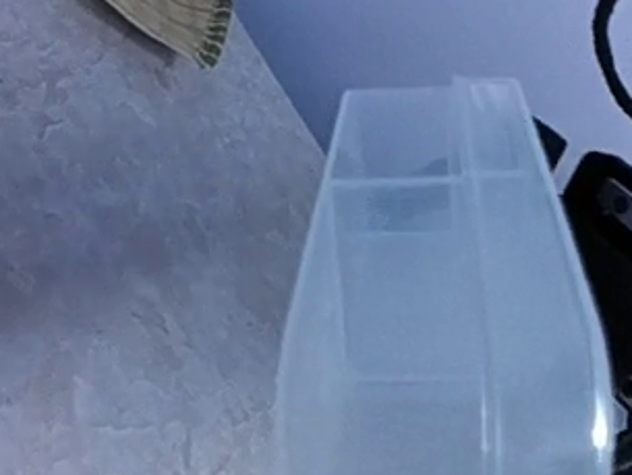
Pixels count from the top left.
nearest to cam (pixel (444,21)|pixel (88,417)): pixel (88,417)
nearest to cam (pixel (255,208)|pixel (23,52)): pixel (23,52)
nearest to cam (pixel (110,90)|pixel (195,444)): pixel (195,444)
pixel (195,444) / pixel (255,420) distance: 0.054 m
